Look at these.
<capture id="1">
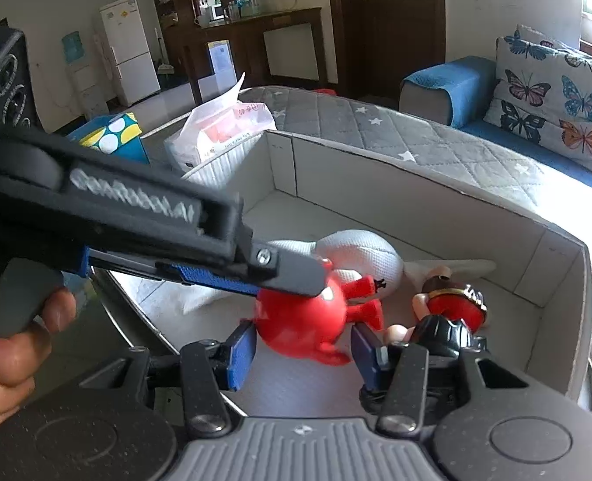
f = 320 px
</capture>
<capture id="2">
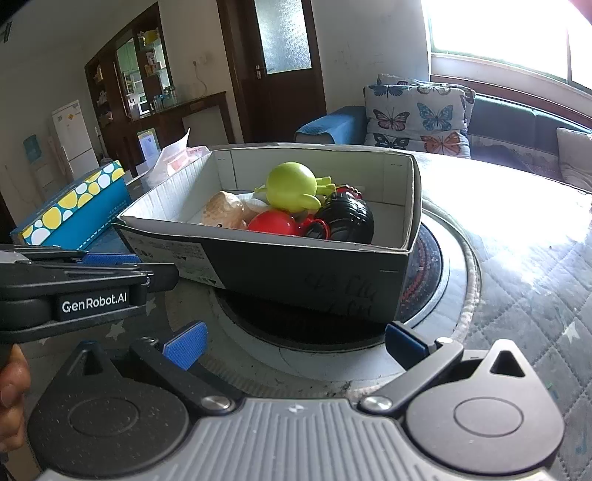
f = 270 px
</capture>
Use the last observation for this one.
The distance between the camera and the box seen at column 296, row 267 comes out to 18.0 cm.
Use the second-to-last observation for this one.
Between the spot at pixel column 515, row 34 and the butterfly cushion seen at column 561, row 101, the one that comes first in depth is the butterfly cushion seen at column 561, row 101.
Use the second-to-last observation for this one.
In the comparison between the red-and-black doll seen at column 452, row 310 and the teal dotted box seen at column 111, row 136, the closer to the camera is the red-and-black doll.
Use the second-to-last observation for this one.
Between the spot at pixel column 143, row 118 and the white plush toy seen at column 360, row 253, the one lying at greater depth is the spot at pixel column 143, row 118.
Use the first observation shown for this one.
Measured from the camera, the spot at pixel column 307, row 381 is 18.3 cm away.
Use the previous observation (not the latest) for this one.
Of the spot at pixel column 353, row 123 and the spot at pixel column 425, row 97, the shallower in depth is the spot at pixel column 353, row 123.
